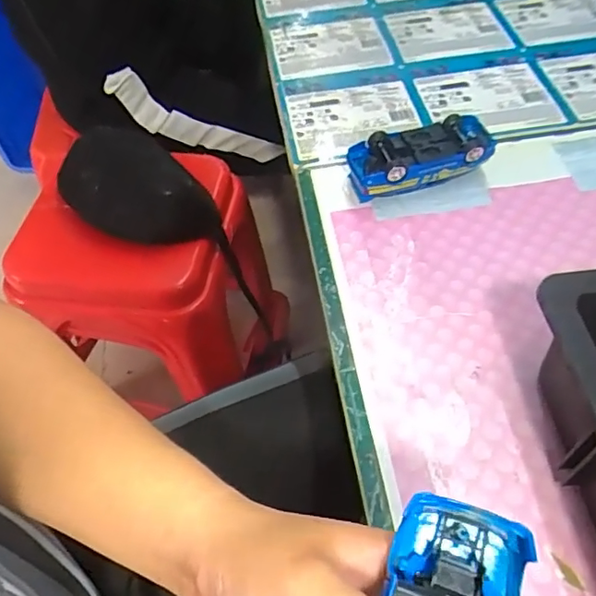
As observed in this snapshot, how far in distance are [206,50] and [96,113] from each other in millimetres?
241

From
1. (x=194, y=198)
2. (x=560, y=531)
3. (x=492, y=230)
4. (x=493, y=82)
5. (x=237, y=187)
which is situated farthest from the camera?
(x=237, y=187)

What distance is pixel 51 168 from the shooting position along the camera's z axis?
1.10 m

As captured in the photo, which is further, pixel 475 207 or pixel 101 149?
pixel 101 149

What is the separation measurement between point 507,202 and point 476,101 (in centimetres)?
17.2

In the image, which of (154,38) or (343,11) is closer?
(343,11)

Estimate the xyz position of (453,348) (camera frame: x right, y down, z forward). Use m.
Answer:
(0.121, 0.039, 0.426)

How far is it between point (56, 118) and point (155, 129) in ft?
0.68

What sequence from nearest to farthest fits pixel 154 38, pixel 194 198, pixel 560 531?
pixel 560 531 → pixel 194 198 → pixel 154 38

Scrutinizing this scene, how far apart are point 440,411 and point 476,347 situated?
0.07 meters

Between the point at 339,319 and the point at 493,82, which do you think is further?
the point at 493,82

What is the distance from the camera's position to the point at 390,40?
720 mm

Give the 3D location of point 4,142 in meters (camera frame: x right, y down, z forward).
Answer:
(-0.834, -0.441, 1.548)

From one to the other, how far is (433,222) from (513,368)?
16.2 cm

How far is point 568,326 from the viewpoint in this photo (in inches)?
13.19

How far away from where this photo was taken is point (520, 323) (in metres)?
0.44

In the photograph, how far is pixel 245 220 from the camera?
0.96 m

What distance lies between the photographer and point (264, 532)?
23.5cm

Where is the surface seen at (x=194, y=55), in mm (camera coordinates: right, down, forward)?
(-201, -470, 1059)

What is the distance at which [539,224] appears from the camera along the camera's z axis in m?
0.51

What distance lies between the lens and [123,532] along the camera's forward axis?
26.4 centimetres

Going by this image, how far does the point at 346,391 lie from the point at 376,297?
91mm

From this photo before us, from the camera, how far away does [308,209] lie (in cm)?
51.5
